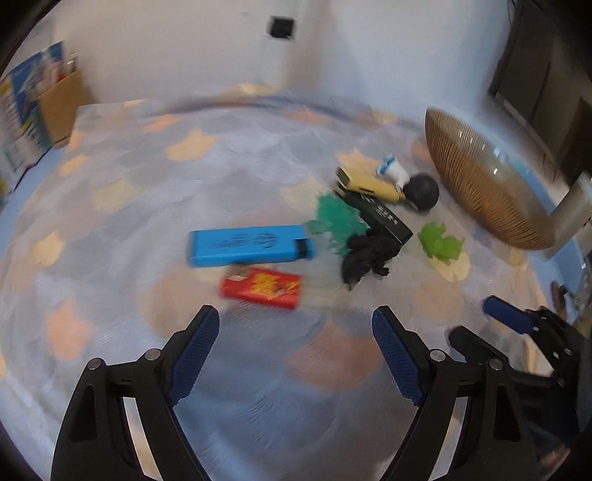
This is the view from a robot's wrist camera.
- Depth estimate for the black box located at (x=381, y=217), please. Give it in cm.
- 17.6 cm
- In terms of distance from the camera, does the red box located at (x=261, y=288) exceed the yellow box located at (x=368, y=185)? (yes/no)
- no
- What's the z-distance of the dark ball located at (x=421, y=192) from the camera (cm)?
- 18.8 cm
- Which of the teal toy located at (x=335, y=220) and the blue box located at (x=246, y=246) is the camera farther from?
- the teal toy
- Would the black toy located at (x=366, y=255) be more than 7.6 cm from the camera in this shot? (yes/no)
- yes
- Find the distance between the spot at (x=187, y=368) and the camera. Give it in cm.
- 7.2 cm
